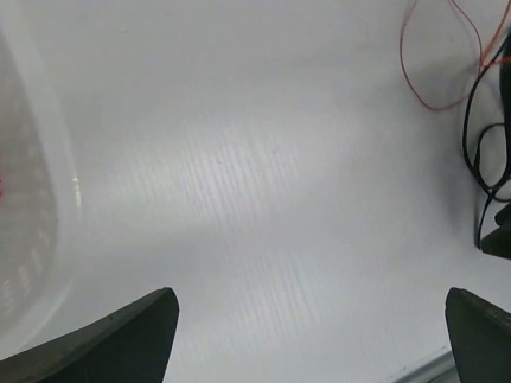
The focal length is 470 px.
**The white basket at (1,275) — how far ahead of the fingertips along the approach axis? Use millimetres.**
74 millimeters.

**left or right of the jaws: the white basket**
Left.

